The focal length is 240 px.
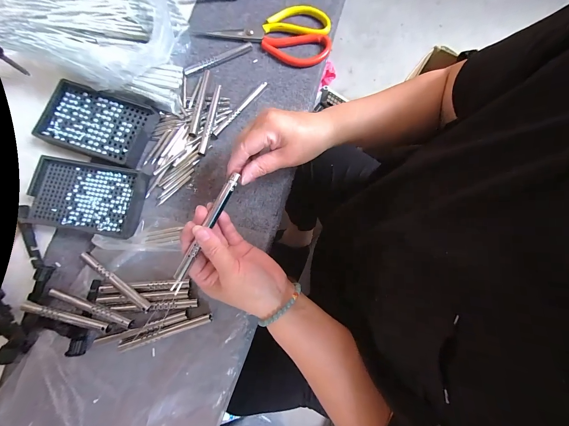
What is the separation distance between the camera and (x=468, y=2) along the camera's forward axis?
121.2cm

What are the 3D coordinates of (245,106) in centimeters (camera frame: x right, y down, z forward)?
(-5.8, -15.7, 35.8)

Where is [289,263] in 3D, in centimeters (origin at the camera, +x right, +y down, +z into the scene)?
(1.8, 16.6, 80.1)

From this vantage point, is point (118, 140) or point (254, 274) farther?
point (118, 140)

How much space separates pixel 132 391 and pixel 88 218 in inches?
8.51

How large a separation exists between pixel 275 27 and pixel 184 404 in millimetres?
534

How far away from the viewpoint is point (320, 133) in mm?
261

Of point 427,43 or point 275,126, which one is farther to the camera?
point 427,43

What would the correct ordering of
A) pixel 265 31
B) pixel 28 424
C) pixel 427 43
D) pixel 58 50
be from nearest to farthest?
pixel 28 424, pixel 58 50, pixel 265 31, pixel 427 43

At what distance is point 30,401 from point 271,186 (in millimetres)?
375

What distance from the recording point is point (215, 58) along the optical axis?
1.220 ft

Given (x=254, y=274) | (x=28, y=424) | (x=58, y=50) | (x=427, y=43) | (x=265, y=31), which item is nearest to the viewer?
(x=254, y=274)

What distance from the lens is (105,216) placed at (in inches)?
12.25

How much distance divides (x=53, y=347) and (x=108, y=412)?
10.0cm

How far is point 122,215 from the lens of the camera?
0.312m

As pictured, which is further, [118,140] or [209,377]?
[118,140]

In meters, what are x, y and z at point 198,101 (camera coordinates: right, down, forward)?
(-0.128, -0.166, 0.360)

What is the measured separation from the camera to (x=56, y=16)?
30.6cm

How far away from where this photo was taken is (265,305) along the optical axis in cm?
23.7

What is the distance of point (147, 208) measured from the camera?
323 mm

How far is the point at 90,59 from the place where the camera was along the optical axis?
1.025ft

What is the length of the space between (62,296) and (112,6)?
0.386 m

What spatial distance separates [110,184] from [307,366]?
1.075 ft
